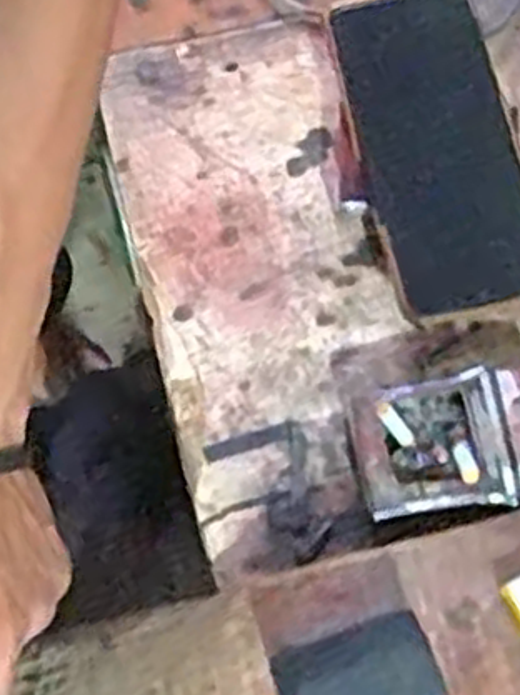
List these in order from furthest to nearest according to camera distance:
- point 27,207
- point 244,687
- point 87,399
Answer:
point 87,399
point 244,687
point 27,207

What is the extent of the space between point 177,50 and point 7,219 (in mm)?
196

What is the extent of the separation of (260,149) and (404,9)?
104 mm

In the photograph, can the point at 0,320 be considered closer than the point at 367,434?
Yes

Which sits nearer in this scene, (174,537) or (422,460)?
(422,460)

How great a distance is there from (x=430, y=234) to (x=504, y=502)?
128 mm

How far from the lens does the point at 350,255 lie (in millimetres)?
557

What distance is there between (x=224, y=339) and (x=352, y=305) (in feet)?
0.223

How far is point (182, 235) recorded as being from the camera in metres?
0.553

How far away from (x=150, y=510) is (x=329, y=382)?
166 mm

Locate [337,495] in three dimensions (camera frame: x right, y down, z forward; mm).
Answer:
(36, 69, 537)

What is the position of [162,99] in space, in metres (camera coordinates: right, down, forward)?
(-0.053, -0.135, 0.567)

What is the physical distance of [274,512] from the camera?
1.773 ft

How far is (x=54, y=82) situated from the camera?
402mm

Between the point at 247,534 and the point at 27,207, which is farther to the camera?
the point at 247,534

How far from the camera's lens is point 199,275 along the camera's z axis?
21.70 inches

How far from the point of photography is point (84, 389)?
64.5cm

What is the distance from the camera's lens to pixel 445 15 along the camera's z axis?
1.721 feet

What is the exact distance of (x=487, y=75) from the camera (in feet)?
1.737

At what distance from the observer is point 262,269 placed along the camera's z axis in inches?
21.87

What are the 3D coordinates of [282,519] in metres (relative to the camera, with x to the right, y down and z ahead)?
(0.010, 0.081, 0.539)

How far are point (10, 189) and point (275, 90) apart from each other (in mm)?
203

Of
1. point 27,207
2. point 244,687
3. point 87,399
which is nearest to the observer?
point 27,207
